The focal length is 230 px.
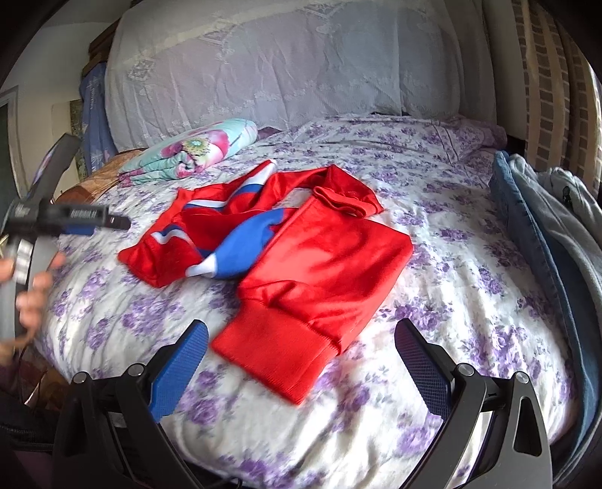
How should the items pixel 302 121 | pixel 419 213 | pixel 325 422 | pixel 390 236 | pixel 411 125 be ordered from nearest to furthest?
pixel 325 422 → pixel 390 236 → pixel 419 213 → pixel 411 125 → pixel 302 121

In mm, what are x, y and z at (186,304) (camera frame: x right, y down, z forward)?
(-113, 47, 204)

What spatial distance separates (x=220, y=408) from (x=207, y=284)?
0.429 feet

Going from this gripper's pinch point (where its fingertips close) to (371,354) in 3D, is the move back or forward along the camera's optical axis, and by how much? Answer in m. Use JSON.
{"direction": "forward", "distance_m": 0.025}

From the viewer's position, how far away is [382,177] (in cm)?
48.2

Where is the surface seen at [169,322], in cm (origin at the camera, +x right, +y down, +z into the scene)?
(-12.4, 6.3, 18.7)

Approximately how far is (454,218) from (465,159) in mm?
482

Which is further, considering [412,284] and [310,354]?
[412,284]

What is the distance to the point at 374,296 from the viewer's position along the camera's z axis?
0.583 ft

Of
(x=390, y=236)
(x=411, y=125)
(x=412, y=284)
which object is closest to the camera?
(x=412, y=284)

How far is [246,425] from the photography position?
118mm

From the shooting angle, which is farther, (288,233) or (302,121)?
(302,121)

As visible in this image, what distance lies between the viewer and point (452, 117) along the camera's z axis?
2.074 feet

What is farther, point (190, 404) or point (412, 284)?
point (412, 284)

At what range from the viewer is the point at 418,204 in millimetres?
365

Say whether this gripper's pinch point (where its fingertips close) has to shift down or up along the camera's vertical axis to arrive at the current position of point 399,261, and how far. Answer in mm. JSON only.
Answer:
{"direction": "up", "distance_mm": 31}

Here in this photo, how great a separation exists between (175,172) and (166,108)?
59.8 centimetres

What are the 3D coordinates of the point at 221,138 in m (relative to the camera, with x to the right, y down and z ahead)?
(-0.266, -0.391, 0.669)

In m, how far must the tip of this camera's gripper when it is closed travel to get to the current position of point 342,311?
0.046

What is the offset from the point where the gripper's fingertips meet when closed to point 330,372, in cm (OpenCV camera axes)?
(2.0, 4.6, 2.1)

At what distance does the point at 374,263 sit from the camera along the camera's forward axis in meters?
0.220

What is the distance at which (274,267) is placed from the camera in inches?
7.95

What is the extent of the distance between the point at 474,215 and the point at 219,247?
0.397 metres

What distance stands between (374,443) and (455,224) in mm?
320

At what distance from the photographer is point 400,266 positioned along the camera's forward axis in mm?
209

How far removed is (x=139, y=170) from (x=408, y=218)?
0.839 metres

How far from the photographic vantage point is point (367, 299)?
174 mm
